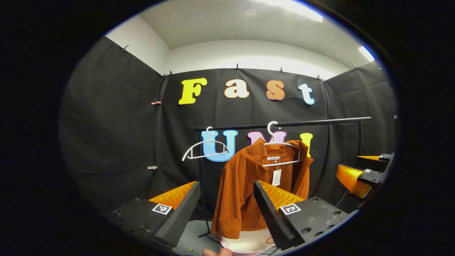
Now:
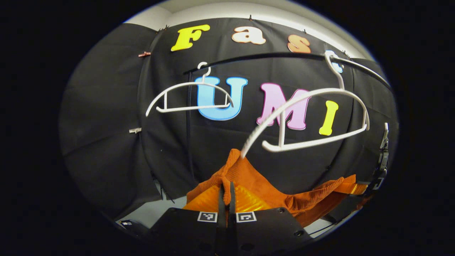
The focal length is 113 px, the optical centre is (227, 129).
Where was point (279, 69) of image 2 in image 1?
[260, 119]
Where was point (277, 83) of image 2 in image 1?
[258, 131]
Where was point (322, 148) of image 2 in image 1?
hidden
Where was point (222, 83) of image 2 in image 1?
[220, 135]
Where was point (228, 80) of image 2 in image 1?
[224, 132]
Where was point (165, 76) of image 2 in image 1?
[176, 128]
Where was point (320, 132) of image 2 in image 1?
hidden
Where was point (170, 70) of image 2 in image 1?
[180, 123]
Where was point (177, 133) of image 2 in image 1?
[188, 171]
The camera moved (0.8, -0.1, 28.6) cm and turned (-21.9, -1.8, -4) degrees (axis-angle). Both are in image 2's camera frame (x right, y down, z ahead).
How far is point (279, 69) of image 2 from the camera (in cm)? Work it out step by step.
Match in image 1: (260, 119)
Lens distortion: too large to triangulate
Estimated depth ≈ 57.6 cm
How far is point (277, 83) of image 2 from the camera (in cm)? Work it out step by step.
Match in image 1: (258, 131)
Lens distortion: too large to triangulate
Estimated depth ≈ 60.6 cm
